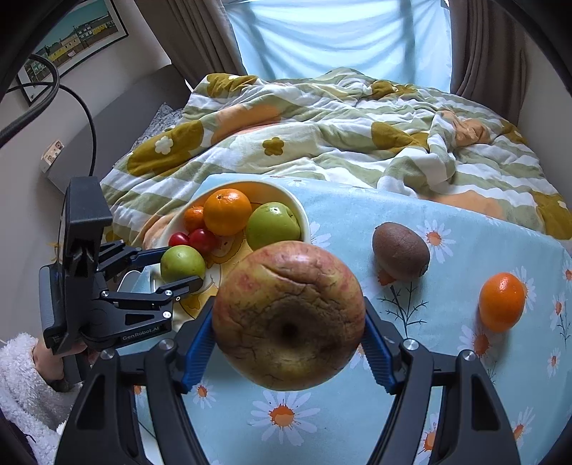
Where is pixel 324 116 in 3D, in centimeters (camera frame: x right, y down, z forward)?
(13.1, -44.5, 66.3)

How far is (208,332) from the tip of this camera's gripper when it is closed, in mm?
55

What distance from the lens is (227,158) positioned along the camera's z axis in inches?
24.41

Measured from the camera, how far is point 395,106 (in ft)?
2.196

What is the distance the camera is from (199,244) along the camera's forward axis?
0.246m

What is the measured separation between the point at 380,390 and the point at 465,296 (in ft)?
0.415

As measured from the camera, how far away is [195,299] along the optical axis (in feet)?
0.759

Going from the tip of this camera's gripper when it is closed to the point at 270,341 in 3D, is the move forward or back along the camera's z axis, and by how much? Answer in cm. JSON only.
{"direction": "back", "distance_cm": 5.1}

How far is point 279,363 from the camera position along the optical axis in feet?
0.252

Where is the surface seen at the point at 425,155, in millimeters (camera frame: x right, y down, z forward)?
(310, -199, 391)

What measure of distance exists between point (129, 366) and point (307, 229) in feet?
0.596

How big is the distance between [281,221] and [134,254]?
0.168m

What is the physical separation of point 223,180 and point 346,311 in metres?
0.323

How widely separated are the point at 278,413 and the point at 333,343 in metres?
0.143

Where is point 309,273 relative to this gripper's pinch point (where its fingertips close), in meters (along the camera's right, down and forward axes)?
(0.007, -0.026, -0.050)

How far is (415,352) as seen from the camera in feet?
0.209

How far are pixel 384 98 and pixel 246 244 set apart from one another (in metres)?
0.907

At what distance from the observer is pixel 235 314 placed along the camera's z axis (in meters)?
0.077

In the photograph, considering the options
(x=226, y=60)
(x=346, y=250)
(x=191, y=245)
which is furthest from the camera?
(x=226, y=60)

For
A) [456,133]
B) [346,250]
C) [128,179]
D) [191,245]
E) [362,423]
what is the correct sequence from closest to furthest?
1. [362,423]
2. [346,250]
3. [191,245]
4. [456,133]
5. [128,179]

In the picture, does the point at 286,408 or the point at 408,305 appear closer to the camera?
the point at 286,408

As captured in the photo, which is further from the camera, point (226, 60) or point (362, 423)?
point (226, 60)

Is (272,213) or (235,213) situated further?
(235,213)

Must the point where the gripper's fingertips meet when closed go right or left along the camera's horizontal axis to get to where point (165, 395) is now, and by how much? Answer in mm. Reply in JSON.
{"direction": "left", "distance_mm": 37}

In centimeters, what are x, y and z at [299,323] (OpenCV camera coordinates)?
(0.5, 3.0, 7.9)

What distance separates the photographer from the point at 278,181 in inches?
12.14

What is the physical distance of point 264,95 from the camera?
65.1 cm
